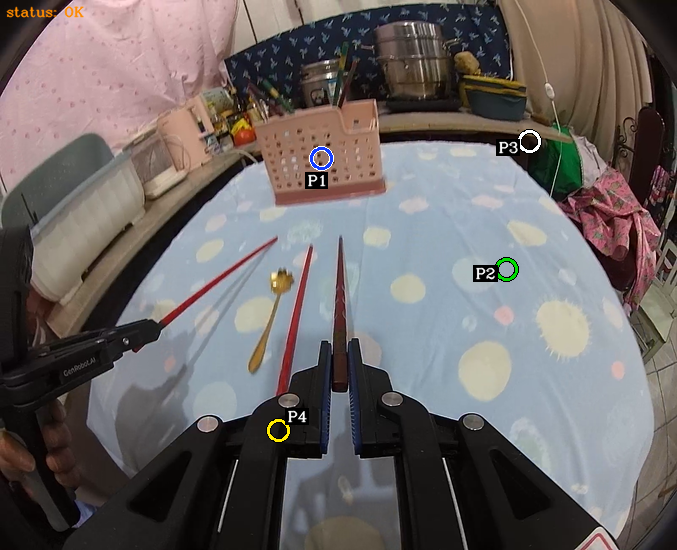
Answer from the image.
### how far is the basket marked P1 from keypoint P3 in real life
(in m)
approx. 0.790 m

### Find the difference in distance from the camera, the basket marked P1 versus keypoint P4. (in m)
approx. 0.294 m

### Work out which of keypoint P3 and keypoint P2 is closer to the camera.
keypoint P2

